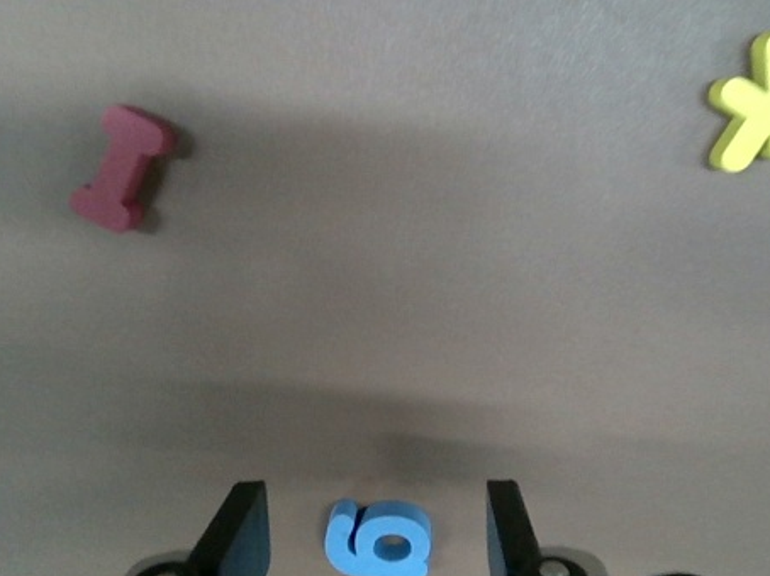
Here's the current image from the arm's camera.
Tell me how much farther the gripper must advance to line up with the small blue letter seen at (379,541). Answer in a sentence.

The small blue letter seen at (379,541) lies ahead of the gripper tips, along the gripper axis, by 37 mm.

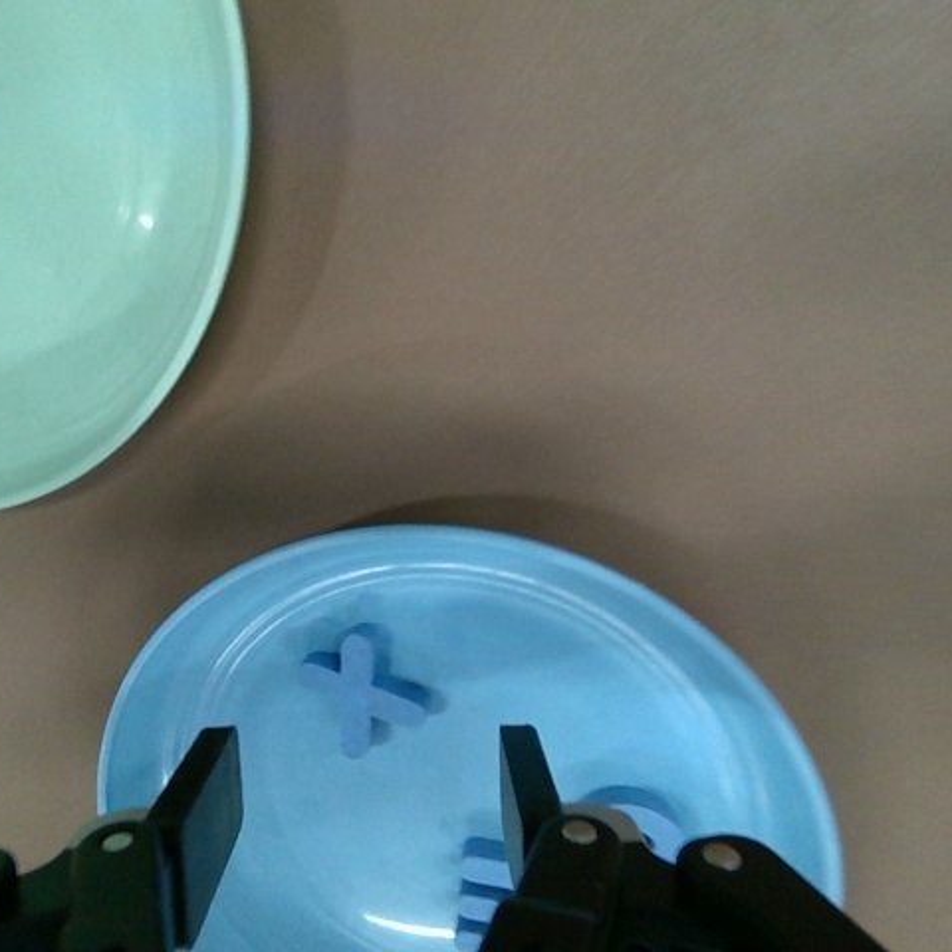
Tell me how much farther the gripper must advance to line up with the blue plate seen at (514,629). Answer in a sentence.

The blue plate seen at (514,629) lies ahead of the gripper tips, along the gripper axis, by 30 mm.

